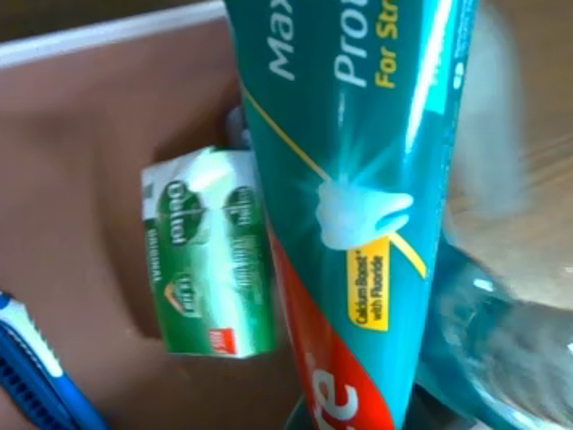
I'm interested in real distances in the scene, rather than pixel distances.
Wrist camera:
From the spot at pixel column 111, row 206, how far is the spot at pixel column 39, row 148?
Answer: Going straight from the spot at pixel column 111, row 206 to the spot at pixel column 39, row 148 covers 38 mm.
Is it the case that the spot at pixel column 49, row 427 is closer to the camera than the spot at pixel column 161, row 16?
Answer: Nope.
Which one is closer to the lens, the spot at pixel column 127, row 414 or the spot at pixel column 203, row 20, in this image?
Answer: When the spot at pixel column 127, row 414 and the spot at pixel column 203, row 20 are compared by distance to the camera, the closer is the spot at pixel column 203, row 20.
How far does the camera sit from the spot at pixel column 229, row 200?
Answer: The spot at pixel column 229, row 200 is at a depth of 216 mm.
